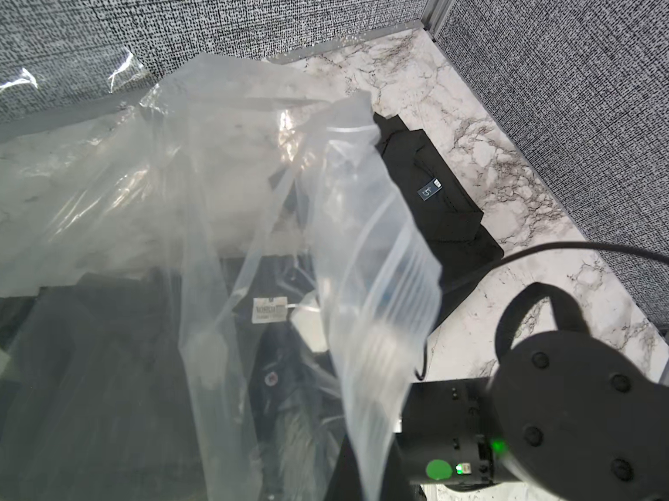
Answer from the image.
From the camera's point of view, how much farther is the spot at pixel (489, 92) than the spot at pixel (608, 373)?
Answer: About 45.0 cm.
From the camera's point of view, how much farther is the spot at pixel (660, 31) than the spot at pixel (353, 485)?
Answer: About 27.4 cm.
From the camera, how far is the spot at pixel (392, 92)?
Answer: Around 46.1 cm.
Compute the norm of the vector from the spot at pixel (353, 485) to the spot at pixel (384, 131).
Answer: It's about 41.8 cm.
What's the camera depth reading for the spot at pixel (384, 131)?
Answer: The camera is 41.8 cm from the spot at pixel (384, 131).
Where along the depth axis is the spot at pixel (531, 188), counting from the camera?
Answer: The spot at pixel (531, 188) sits about 46.9 cm away.
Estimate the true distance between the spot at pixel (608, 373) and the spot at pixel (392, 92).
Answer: 45.8 cm or so.
